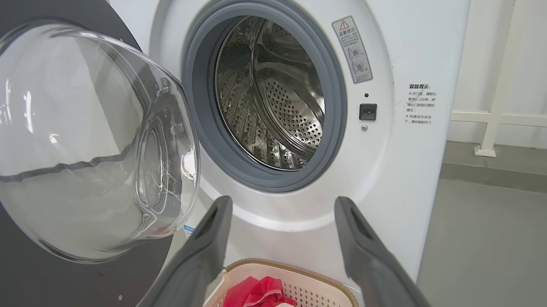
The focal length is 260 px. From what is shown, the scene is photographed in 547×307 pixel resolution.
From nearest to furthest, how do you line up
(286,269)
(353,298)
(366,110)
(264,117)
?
(366,110) < (353,298) < (286,269) < (264,117)

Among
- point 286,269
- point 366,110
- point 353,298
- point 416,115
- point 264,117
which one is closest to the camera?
point 416,115

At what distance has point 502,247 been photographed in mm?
669

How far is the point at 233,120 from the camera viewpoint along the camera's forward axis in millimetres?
632

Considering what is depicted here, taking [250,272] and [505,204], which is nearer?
[250,272]

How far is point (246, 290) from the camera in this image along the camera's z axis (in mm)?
441

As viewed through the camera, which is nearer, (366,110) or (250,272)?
(366,110)

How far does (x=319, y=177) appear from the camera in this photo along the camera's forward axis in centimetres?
43.9

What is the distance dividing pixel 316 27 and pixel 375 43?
0.267 feet

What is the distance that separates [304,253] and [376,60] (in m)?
0.361

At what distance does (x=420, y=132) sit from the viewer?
1.025 ft

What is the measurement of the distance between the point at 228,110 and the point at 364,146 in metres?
0.356

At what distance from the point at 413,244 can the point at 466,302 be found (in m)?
0.336

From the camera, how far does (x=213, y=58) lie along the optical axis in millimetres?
508

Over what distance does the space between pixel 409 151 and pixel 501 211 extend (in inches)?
30.00

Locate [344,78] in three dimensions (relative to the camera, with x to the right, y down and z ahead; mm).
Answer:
(95, -103, 354)

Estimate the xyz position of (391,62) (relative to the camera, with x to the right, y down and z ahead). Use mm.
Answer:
(135, -106, 299)

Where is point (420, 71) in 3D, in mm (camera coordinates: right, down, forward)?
(163, -91, 288)

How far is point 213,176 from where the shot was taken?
578mm

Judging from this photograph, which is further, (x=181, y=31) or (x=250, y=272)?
(x=250, y=272)

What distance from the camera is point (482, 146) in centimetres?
94.5

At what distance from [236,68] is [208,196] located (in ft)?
1.126

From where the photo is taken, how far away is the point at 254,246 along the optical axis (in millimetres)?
571
